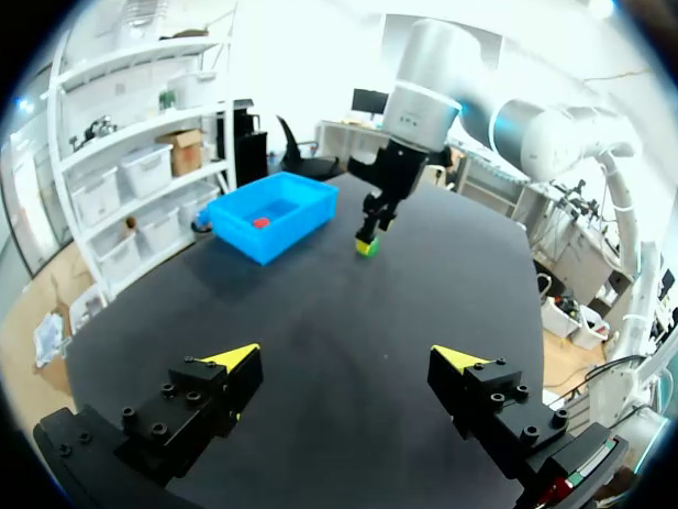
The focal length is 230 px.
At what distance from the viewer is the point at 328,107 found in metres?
2.65

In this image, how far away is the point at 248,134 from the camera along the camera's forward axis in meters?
1.55

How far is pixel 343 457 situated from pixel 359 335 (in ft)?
0.53

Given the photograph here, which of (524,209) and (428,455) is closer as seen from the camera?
(428,455)

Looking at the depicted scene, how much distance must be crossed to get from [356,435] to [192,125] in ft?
6.67

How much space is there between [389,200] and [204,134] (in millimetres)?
1764

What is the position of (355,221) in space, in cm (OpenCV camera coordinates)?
(3.8, -7.7, 53.4)

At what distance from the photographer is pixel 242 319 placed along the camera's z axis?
28.9cm

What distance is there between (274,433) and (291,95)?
2.77 metres

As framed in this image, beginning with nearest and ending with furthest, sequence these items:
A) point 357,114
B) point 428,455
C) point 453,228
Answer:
1. point 428,455
2. point 453,228
3. point 357,114

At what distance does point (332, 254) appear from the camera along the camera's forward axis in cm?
42.5

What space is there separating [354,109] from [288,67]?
1.29 metres

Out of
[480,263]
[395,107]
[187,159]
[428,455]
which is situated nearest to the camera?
[428,455]

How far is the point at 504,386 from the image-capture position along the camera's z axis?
0.06 m

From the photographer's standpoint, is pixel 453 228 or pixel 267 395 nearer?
pixel 267 395

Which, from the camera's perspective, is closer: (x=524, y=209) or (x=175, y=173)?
(x=175, y=173)

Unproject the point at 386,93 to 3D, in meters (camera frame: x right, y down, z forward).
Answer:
(0.623, -2.198, 2.568)

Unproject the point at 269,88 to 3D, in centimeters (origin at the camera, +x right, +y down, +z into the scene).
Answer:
(-70.5, -167.8, 182.5)

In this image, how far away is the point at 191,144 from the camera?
1.07m

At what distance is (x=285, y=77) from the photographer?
189.1 centimetres

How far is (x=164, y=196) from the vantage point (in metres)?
1.22

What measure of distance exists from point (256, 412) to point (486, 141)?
0.43 m

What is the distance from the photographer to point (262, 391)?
21.6cm
